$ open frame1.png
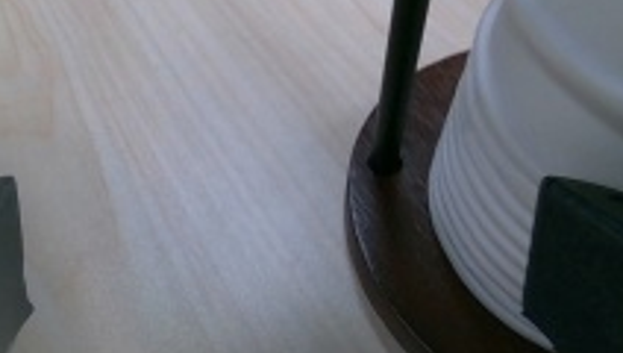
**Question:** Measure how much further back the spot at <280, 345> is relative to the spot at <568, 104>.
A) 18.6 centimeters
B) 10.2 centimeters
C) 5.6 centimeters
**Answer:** C

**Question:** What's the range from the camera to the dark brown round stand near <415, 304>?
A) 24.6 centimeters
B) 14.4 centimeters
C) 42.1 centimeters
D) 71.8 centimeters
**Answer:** B

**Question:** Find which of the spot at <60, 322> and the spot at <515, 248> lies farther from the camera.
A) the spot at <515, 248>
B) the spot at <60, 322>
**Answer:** B

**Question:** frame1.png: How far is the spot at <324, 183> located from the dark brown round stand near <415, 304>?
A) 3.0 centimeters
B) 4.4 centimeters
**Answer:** B

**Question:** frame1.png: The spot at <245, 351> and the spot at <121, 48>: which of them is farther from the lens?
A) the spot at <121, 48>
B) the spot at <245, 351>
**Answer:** A

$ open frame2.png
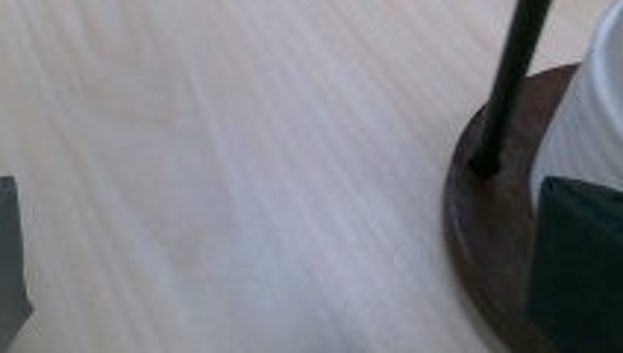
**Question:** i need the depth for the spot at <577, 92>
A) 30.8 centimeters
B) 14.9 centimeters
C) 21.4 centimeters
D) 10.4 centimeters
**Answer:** B

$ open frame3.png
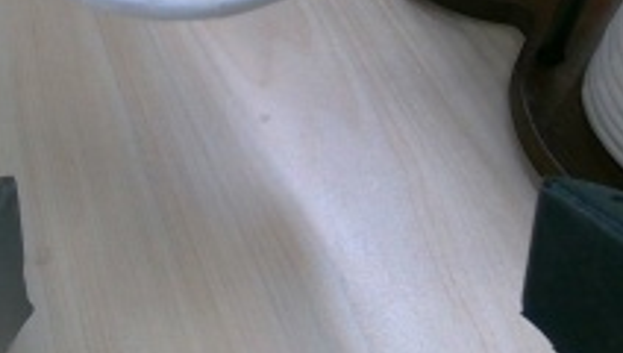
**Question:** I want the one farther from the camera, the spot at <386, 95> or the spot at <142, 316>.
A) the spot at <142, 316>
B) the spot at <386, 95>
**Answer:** B

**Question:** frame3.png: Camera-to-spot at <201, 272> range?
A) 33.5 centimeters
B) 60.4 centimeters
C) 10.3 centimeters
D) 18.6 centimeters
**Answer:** D

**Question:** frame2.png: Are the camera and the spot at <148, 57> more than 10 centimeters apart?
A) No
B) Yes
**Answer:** B

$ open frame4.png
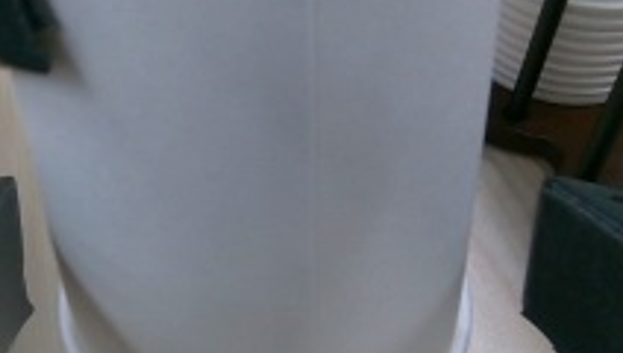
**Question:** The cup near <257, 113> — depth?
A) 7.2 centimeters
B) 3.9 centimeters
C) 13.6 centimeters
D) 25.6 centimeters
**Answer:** A

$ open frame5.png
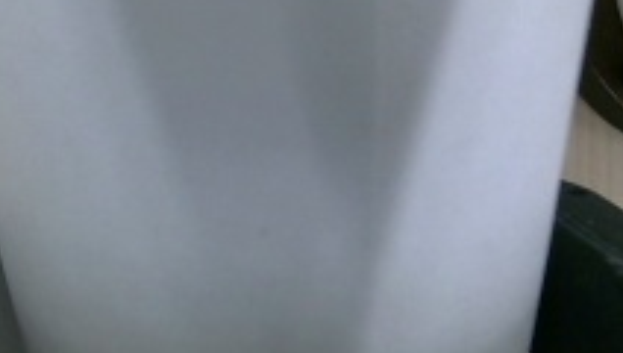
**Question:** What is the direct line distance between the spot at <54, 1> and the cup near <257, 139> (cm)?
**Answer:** 2.0 centimeters.

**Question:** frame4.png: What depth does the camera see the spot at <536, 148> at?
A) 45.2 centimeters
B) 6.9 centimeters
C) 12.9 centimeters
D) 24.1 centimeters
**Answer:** D

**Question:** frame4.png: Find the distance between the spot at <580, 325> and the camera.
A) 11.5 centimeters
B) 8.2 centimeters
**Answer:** B

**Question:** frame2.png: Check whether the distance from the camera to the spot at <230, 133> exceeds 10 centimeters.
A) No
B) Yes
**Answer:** B

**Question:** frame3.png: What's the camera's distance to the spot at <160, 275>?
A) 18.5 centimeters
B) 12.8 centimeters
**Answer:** A

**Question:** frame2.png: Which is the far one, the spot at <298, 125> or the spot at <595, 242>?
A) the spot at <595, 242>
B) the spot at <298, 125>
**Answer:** B

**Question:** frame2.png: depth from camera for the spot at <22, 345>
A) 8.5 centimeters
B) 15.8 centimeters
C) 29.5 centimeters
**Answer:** B

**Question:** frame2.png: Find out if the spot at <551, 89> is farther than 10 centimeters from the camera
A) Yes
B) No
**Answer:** A

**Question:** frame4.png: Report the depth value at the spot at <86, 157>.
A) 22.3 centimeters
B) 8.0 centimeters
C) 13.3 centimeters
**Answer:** B

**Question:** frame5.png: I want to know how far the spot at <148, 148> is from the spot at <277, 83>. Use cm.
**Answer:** 1.2 centimeters.

